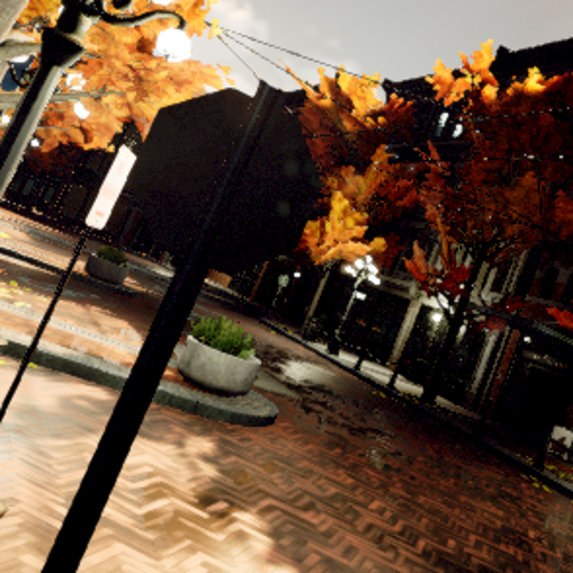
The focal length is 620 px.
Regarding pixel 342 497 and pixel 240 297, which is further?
pixel 240 297

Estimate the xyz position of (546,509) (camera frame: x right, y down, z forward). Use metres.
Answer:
(4.12, 3.52, 9.43)

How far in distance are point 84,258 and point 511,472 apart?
723 inches

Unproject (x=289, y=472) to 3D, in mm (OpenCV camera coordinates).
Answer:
(96, 1894, 6670)

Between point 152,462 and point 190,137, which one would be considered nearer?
point 190,137

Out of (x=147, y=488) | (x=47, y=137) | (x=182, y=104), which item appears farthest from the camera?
(x=47, y=137)

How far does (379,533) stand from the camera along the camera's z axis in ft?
18.8

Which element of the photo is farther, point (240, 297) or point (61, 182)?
point (61, 182)

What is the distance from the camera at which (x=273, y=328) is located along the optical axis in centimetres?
2513

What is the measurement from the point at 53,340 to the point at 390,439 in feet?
17.8

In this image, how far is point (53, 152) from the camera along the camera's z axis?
47261mm

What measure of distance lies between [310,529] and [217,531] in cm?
95

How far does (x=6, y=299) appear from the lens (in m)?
10.8

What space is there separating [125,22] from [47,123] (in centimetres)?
911

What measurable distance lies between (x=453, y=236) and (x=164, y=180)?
17646 mm

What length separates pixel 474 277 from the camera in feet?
56.9

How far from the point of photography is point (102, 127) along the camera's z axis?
6.93 metres

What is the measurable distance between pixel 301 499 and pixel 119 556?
2336mm

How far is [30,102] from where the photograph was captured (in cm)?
453

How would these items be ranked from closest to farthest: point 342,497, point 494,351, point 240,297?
point 342,497 → point 494,351 → point 240,297

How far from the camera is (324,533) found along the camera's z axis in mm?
5304

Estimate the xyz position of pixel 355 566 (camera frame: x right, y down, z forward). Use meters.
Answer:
(0.56, 2.09, 4.83)

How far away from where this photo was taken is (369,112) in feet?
86.2
